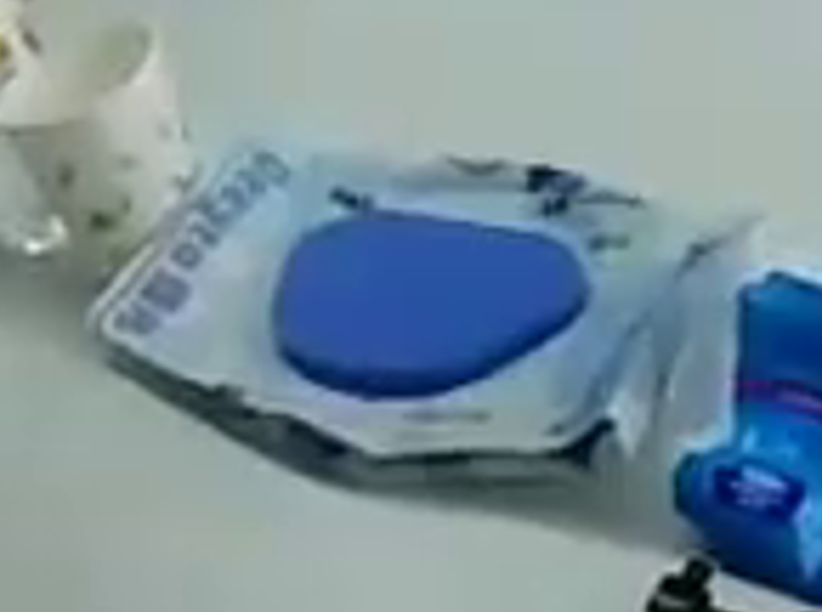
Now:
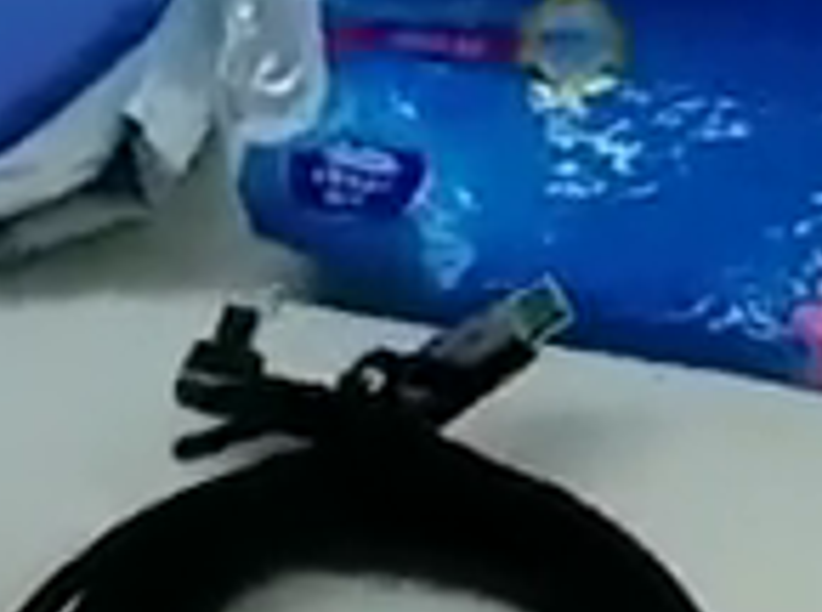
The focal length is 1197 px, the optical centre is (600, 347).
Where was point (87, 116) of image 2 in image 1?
[530, 387]
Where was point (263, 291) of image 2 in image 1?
[690, 551]
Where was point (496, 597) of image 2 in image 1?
out of view
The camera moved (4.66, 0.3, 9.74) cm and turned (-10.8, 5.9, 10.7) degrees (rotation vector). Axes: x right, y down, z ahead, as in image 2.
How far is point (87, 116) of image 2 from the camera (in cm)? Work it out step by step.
In image 1: (530, 387)
Lens distortion: too large to triangulate
Depth by eye ≈ 22.7 cm
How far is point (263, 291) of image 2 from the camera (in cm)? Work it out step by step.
In image 1: (690, 551)
Lens distortion: too large to triangulate
Depth by eye ≈ 19.5 cm
